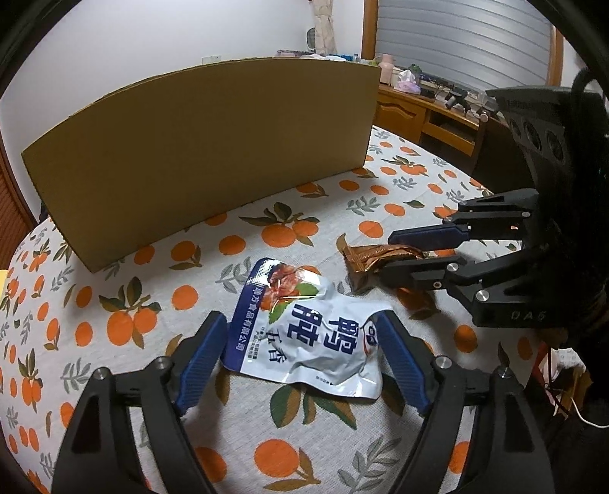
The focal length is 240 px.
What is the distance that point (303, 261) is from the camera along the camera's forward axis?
158mm

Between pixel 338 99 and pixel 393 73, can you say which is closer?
pixel 338 99

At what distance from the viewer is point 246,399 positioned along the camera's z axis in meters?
0.094

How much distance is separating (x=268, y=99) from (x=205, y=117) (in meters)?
0.046

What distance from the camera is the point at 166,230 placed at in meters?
0.164

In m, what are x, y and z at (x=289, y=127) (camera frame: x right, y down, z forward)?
(-0.012, -0.094, 0.168)

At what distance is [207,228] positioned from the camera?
0.176 metres

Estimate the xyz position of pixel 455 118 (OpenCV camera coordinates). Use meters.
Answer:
(0.751, -0.647, 0.862)

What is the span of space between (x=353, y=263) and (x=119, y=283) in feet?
0.556

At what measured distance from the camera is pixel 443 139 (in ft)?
3.207

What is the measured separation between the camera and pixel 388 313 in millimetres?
104

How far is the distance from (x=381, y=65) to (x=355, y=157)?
1596mm

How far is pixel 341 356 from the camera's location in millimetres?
100

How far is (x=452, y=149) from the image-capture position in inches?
42.33

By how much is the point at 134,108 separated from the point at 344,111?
0.168 metres

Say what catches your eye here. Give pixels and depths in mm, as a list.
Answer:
- orange-print tablecloth (113, 304): 121 mm
- tall cardboard box (209, 151): 144 mm

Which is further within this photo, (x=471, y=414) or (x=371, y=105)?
(x=371, y=105)
